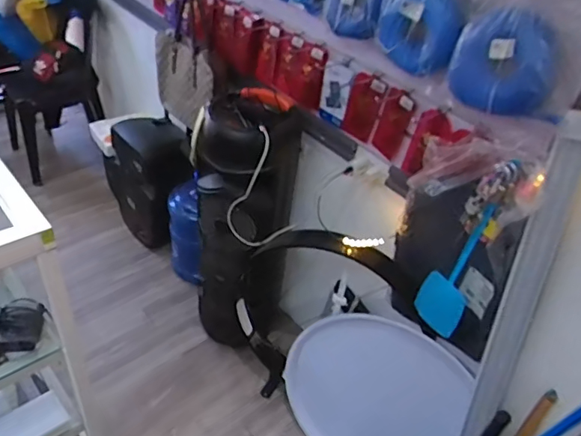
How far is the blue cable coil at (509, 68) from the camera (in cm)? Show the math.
Opposite edges: (448, 66), (558, 65)
Actual size: about 19.2 cm
Size in the image = sqrt((558 - 448)^2 + (66 - 65)^2) = 110 px
Focal length: about 500 px
Depth = focal length * actual size / size in the image = 500 * 19.2 / 110 = 87.3 cm
